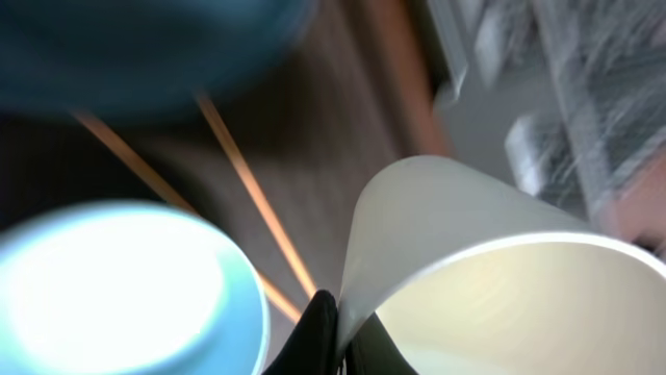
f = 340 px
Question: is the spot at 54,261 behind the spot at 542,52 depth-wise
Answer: Nope.

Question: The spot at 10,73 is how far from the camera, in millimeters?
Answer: Approx. 154 mm.

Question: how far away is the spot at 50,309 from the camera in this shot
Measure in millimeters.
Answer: Approx. 161 mm.

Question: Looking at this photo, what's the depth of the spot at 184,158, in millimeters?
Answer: Approx. 189 mm.

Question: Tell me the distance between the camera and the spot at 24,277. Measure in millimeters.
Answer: Approx. 156 mm.

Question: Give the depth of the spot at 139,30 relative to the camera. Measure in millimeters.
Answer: Approx. 176 mm.

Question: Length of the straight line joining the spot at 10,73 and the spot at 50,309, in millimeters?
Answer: Approx. 112 mm.

